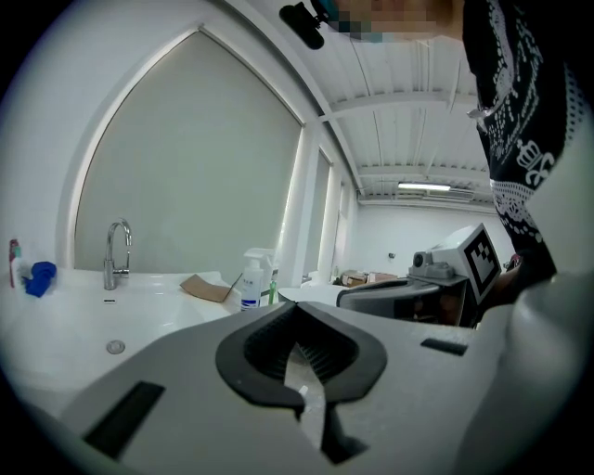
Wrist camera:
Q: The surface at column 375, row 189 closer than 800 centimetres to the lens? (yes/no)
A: yes
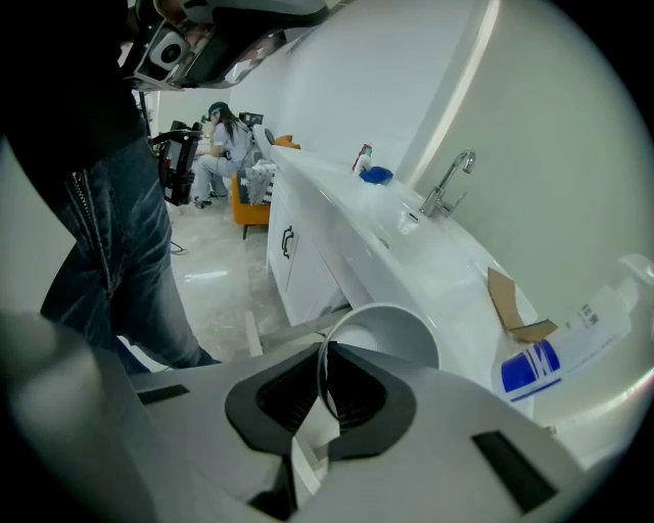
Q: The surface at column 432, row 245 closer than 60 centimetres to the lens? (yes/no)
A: yes
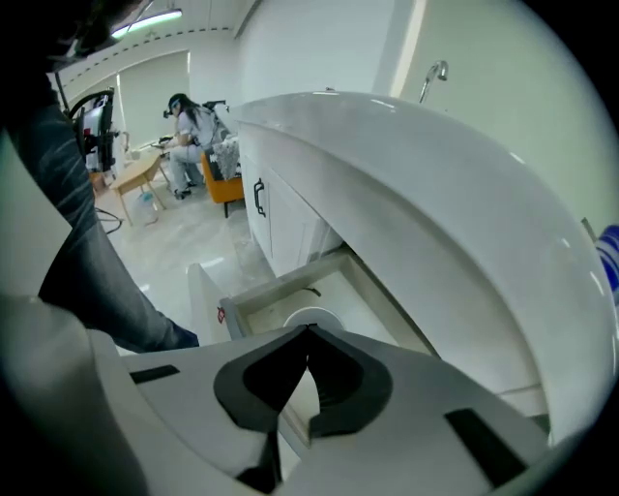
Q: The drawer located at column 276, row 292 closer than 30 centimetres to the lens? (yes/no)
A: yes
